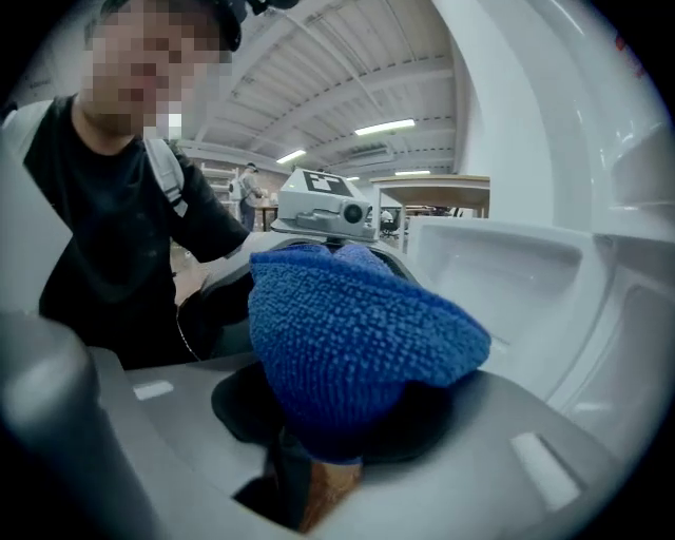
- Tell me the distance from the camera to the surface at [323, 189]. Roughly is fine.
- 14 centimetres
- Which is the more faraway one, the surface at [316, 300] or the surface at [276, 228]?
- The surface at [276, 228]
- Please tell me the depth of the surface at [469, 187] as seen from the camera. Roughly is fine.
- 79 centimetres
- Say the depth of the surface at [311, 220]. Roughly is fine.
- 13 centimetres
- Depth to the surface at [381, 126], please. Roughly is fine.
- 235 centimetres
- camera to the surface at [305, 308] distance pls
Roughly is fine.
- 6 centimetres
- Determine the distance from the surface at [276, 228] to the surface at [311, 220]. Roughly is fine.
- 3 centimetres
